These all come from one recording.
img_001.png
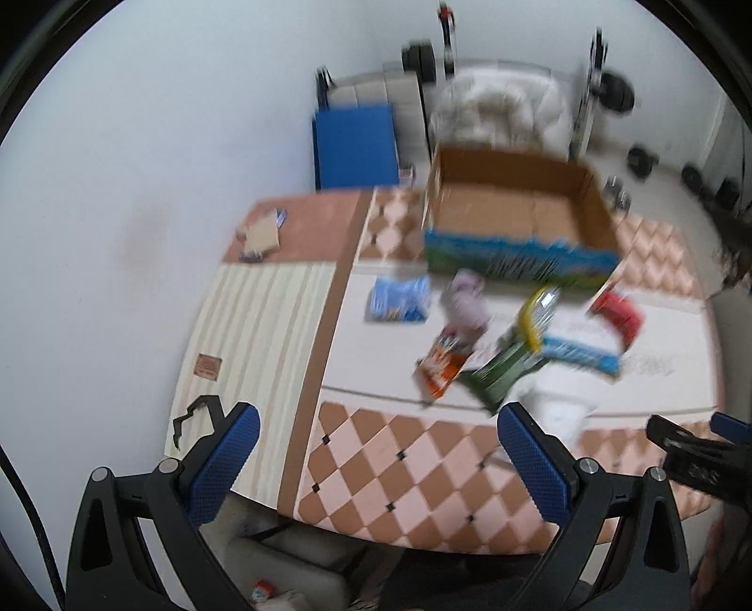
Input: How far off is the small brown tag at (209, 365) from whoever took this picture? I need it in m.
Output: That's 0.545m.
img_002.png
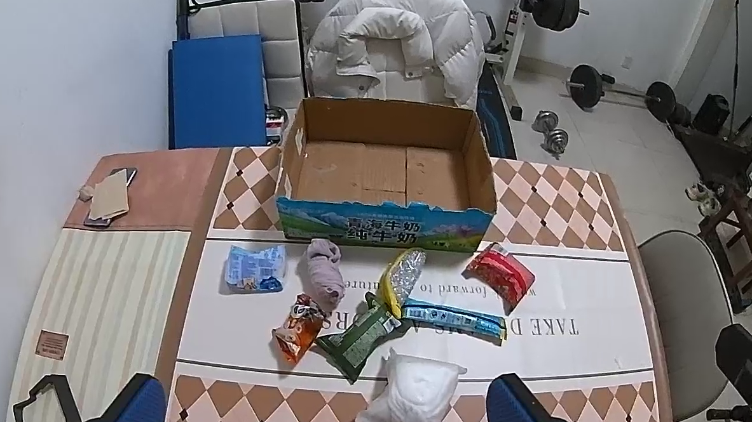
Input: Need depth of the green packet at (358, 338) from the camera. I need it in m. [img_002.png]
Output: Maybe 0.557m.
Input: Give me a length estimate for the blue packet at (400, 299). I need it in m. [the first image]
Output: My estimate is 0.111m.
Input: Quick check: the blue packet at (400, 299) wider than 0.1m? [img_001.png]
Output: no
